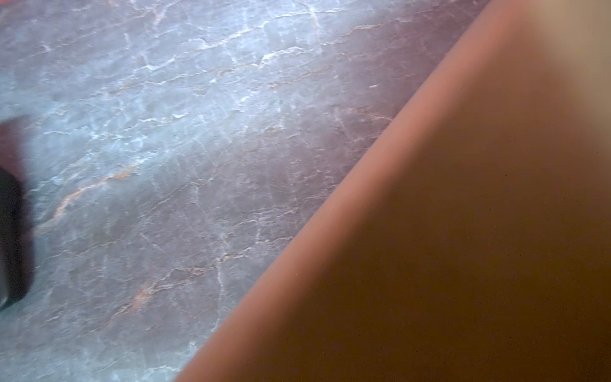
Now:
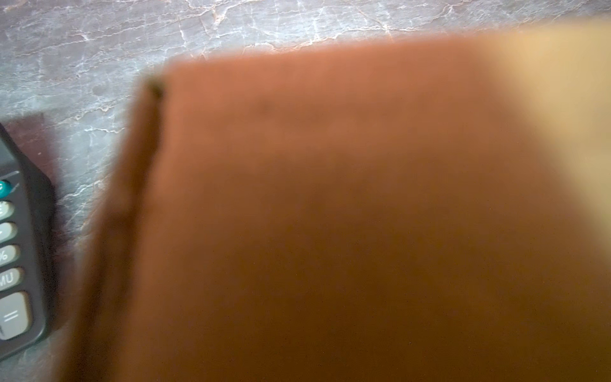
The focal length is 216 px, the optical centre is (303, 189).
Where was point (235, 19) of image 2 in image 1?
[172, 17]
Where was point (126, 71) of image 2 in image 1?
[78, 77]
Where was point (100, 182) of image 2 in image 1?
[56, 178]
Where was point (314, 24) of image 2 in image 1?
[243, 14]
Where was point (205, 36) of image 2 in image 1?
[146, 37]
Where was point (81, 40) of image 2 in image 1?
[44, 51]
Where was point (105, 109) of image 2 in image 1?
[61, 113]
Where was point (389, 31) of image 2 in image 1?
[314, 14]
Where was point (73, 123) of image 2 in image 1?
[36, 128]
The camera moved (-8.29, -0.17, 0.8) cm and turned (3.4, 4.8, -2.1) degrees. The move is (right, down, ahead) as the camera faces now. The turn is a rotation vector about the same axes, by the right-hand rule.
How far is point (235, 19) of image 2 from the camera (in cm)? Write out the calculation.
Match in image 1: (172, 17)
Lens distortion: small, but non-square pixels can throw off triangulation
Depth ~ 21.8 cm
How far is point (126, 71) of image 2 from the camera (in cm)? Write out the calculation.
Match in image 1: (78, 77)
Lens distortion: small, but non-square pixels can throw off triangulation
Depth ~ 20.4 cm
